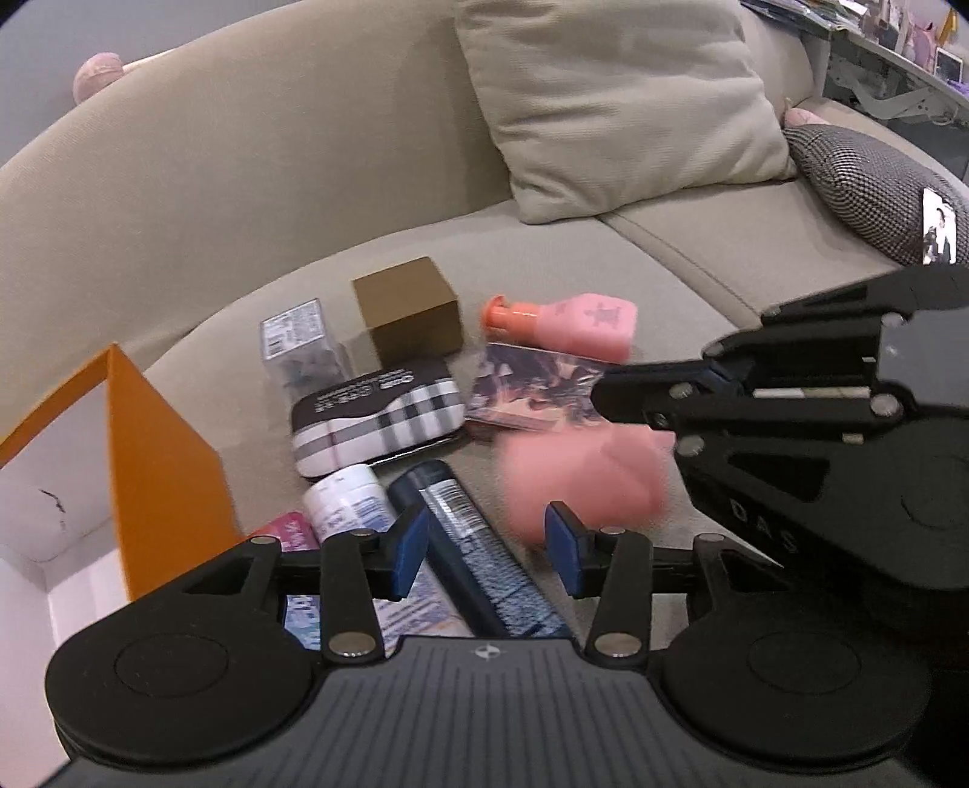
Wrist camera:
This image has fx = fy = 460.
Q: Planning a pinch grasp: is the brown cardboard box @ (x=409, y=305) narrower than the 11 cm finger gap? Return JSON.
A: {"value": true}
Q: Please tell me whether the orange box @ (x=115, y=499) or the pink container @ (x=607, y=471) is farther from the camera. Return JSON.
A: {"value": "pink container"}
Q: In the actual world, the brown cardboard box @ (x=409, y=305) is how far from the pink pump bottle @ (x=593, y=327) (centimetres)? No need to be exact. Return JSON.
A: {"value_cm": 11}
